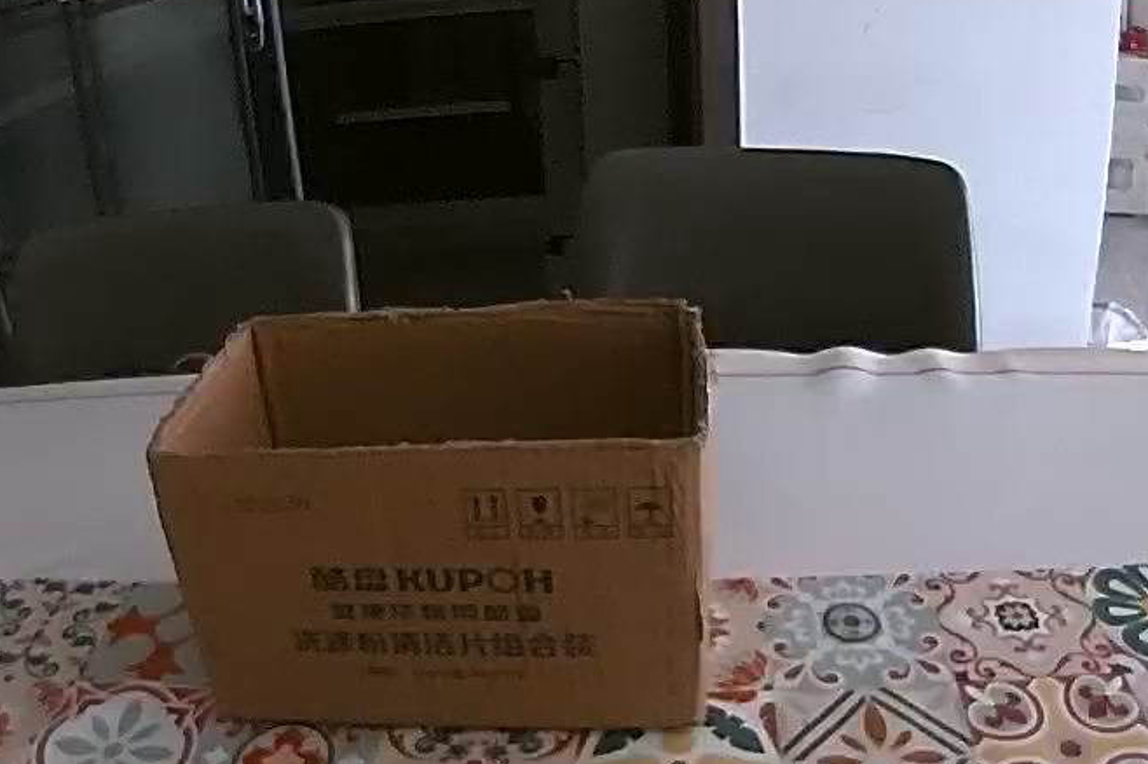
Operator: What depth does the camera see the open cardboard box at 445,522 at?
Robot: Roughly 41.6 centimetres.
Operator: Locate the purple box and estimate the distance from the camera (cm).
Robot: I can't spot any purple box.
